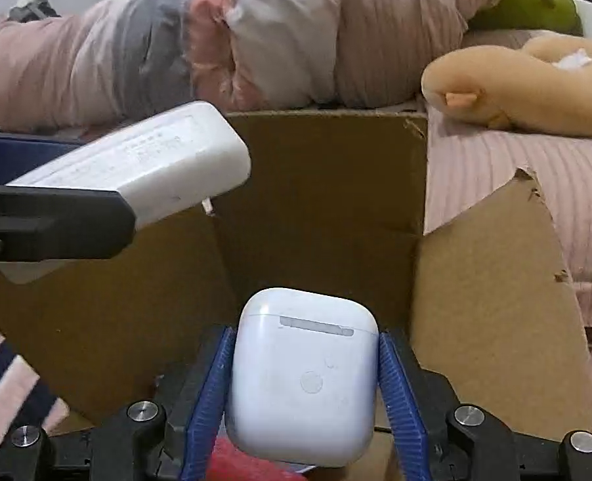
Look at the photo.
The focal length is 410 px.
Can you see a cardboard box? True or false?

true

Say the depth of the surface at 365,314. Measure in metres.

0.116 m

